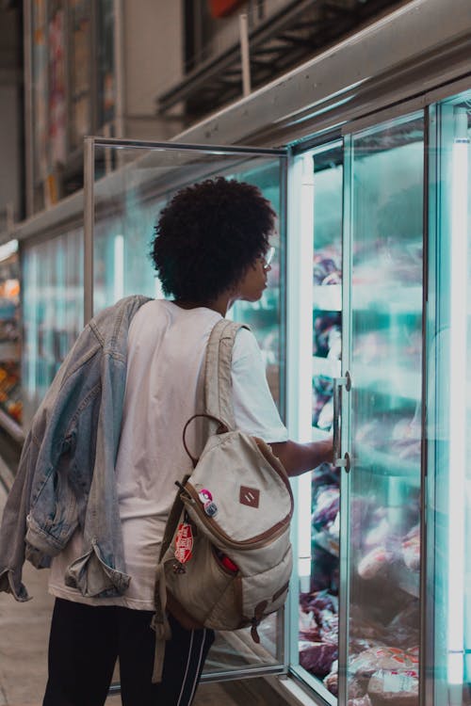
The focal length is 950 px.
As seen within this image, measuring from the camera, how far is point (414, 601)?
2611 mm

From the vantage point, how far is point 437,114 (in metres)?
2.21

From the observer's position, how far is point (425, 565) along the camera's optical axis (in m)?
2.27

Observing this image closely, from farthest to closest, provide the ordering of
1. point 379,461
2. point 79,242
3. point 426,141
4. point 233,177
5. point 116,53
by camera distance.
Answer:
point 116,53
point 79,242
point 233,177
point 379,461
point 426,141

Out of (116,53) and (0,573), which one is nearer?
(0,573)

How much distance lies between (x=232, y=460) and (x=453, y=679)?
35.2 inches

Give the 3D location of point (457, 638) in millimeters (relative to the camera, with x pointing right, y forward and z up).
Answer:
(534, 2297, -688)

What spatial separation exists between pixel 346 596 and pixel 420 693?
48cm

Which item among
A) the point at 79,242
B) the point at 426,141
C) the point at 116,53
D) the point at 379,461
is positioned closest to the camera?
the point at 426,141

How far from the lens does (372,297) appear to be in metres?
2.70

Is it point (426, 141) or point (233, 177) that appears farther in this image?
point (233, 177)

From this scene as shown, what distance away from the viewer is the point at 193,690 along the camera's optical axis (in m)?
1.96

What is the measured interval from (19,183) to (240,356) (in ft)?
64.7

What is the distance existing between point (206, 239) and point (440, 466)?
2.58 ft

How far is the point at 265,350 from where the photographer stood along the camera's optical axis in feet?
11.3

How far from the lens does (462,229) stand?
7.33ft

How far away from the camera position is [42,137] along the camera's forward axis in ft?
40.5

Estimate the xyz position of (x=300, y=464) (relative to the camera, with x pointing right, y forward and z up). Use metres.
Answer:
(0.15, 2.19, -0.26)

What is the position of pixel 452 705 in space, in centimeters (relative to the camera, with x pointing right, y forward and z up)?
(53, 231, -85)

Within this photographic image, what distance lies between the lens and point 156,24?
32.5 feet

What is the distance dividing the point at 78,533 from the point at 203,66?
23.6ft

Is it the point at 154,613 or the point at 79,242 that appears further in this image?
the point at 79,242

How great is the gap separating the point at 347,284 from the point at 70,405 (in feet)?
3.26
